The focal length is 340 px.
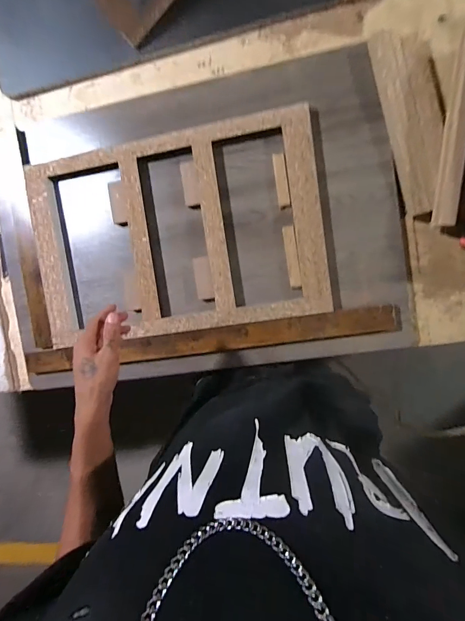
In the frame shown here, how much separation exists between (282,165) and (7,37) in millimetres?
605

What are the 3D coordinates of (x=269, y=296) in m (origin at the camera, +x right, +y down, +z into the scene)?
(0.072, -0.027, 0.660)

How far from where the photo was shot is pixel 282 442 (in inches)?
13.55

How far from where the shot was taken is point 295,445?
336 millimetres

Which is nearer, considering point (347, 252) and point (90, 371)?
point (90, 371)

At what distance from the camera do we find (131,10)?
62.5 centimetres

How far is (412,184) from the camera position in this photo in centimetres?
60.1

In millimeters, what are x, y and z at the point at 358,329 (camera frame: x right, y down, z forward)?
(231, 34, 623)

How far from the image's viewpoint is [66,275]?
0.696 meters

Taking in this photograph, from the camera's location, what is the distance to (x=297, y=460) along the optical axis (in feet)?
0.999

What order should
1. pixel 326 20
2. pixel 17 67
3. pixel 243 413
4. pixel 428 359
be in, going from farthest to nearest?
pixel 428 359, pixel 17 67, pixel 326 20, pixel 243 413

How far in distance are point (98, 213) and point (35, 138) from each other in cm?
20.3

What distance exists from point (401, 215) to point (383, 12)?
35.1 centimetres

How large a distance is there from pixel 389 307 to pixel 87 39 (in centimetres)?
78.7

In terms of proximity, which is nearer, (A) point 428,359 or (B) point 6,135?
(B) point 6,135

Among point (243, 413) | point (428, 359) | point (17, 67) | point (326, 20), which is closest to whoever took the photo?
point (243, 413)

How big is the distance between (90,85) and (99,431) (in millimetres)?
670

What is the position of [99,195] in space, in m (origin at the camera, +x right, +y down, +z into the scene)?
(-0.271, -0.233, 0.688)

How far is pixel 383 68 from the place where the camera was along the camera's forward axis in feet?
1.908

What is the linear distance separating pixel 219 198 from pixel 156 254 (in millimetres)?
162

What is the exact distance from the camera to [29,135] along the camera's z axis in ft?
2.281

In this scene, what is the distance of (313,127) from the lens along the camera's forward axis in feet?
1.994

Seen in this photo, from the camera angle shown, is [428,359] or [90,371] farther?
[428,359]
